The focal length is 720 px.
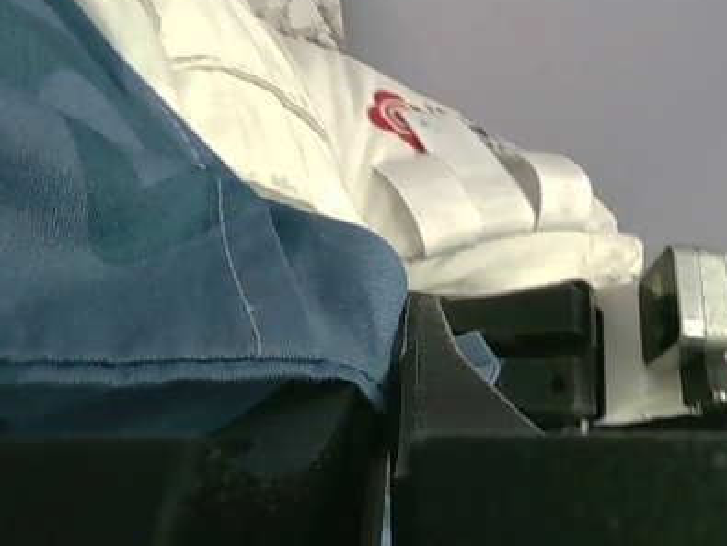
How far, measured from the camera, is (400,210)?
33.5cm

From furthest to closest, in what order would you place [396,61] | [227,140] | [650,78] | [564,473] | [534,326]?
1. [396,61]
2. [650,78]
3. [534,326]
4. [227,140]
5. [564,473]

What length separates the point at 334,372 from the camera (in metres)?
0.099

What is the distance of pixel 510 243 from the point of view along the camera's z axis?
0.370m

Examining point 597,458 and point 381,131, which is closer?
point 597,458

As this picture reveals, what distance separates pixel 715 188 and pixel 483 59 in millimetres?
281

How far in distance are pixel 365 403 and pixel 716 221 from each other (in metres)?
0.679

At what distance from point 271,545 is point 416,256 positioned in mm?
291

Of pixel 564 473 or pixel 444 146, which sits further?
pixel 444 146

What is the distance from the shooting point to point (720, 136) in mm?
654

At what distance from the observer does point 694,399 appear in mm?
273

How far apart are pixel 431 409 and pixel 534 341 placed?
8.68 inches

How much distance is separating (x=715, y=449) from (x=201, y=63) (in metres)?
0.226

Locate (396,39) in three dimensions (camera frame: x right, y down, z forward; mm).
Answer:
(39, -272, 823)

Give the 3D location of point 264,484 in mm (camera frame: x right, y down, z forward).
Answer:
(-6, 12, 44)

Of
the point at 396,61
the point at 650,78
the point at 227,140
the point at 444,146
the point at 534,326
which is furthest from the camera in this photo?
the point at 396,61

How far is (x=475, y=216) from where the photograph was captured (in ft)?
1.159

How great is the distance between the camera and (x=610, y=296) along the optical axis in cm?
31.1

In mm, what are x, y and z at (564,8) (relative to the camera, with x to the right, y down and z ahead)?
(208, -275, 714)

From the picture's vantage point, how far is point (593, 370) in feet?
0.958

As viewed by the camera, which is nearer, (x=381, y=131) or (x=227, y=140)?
(x=227, y=140)

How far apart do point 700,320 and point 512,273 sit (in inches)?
4.67

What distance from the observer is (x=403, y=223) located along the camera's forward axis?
33.4 centimetres
